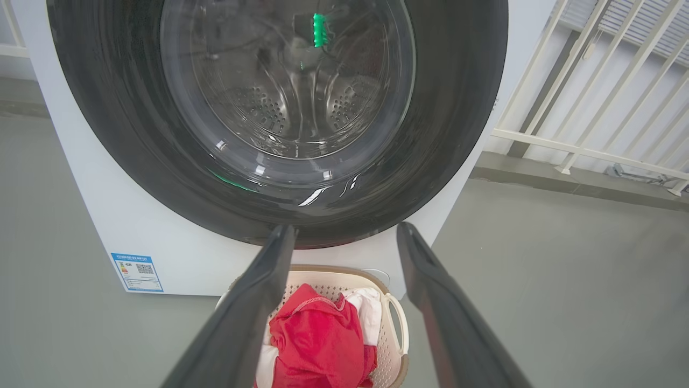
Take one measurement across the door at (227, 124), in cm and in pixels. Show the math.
Actual size ~ 47.8 cm
Edge pixels: (89, 124), (484, 124)
Apparent size = 484 - 89 = 395 px
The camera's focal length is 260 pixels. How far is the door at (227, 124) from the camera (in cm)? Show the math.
Depth = focal length * actual size / apparent size = 260 * 47.8 / 395 = 31.5 cm
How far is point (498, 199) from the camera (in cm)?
117.2
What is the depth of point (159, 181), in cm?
34.1
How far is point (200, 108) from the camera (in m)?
0.36
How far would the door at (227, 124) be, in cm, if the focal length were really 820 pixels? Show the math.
Depth = focal length * actual size / apparent size = 820 * 47.8 / 395 = 99.2 cm
